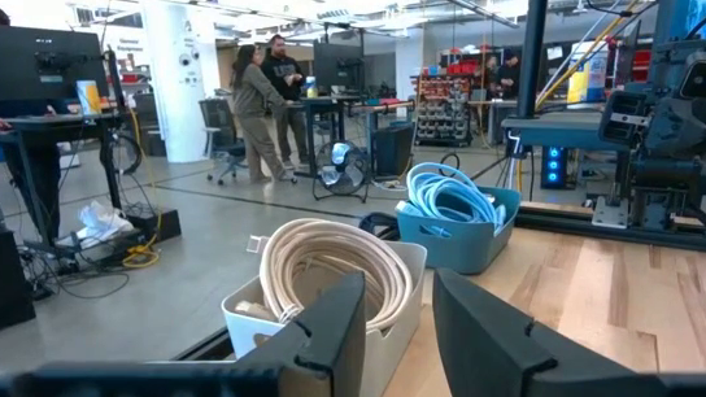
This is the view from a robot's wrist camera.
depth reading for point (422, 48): 5.65m
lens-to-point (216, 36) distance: 5.91m
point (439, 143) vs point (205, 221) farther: point (439, 143)
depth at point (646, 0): 1.14m
